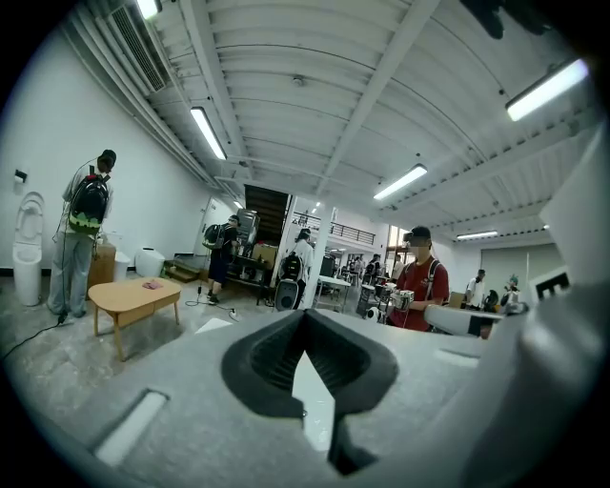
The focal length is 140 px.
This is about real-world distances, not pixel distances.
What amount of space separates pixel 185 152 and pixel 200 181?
1.330 m

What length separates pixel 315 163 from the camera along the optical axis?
8.421ft

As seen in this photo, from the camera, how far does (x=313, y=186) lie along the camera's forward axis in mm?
3479

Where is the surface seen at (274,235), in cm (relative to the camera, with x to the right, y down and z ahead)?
(-82.0, -16.2, 391.5)

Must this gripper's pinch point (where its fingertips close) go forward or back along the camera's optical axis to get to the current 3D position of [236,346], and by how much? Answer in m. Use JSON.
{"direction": "back", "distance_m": 0.054}

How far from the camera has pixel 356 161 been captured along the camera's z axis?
90.60 inches

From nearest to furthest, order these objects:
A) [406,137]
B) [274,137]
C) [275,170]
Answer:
1. [406,137]
2. [274,137]
3. [275,170]

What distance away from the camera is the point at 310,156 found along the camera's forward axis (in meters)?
2.419

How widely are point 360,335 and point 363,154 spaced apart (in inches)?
106.73

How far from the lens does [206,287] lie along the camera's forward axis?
2.594 m

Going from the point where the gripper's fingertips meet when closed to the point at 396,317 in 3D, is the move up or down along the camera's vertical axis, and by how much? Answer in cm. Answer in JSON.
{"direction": "down", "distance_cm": 59.3}

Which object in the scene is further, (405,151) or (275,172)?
(275,172)

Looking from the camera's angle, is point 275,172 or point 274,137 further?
point 275,172

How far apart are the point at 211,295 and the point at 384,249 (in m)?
4.542

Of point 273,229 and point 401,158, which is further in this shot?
point 273,229

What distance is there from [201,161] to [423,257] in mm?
4399

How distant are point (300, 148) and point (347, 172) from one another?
103.5 cm

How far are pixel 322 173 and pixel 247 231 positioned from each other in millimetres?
2165

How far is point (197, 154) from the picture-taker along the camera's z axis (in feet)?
8.236

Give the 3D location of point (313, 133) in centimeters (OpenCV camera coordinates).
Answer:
(12.7, -163.0, 187.5)

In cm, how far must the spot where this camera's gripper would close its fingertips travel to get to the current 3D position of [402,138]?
249.9

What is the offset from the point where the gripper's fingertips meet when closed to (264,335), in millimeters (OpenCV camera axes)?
(-29, -3, -43)

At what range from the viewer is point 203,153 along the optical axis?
248.0cm

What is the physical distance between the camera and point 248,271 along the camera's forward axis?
3.073 metres

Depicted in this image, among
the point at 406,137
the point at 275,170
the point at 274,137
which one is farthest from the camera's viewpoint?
the point at 275,170

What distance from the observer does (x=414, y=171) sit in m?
1.675

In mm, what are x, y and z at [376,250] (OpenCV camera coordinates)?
(2145, 252, 4012)
